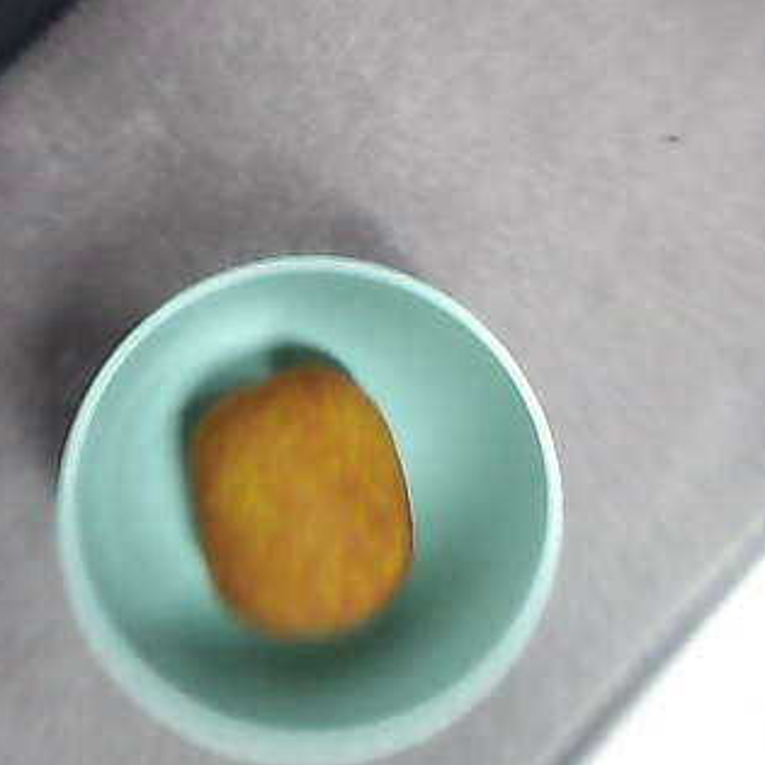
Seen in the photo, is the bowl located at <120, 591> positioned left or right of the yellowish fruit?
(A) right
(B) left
(B) left
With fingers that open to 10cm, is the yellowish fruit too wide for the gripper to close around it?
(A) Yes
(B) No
(B) No
